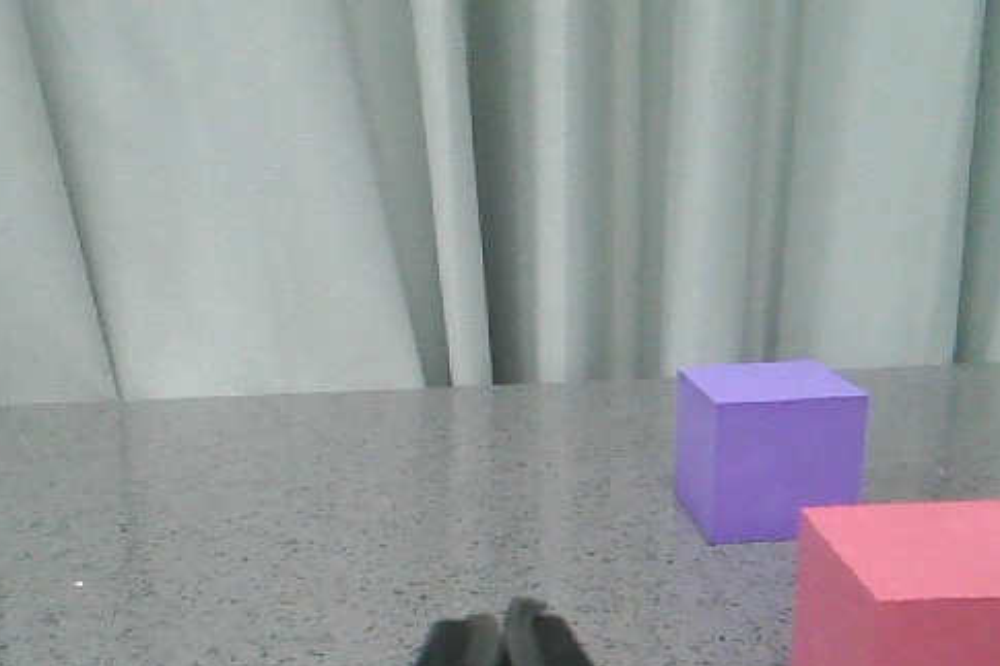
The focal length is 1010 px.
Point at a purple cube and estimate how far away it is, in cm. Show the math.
Location: (772, 434)
Edge pixels: (677, 452), (862, 452)
Size in the image = 862 - 677 = 185 px
Actual size: about 7.9 cm
Depth = focal length * actual size / size in the image = 1010 * 7.9 / 185 = 43.1 cm
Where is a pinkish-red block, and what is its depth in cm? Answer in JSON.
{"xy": [959, 638], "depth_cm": 23.6}
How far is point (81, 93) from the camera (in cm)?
59.5
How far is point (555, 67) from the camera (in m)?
0.59
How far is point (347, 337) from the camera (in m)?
0.65
